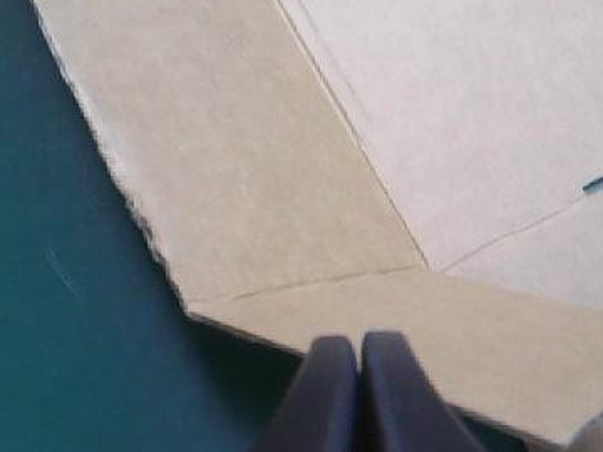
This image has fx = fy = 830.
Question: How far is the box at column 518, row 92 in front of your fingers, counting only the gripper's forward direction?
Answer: 0.177 m

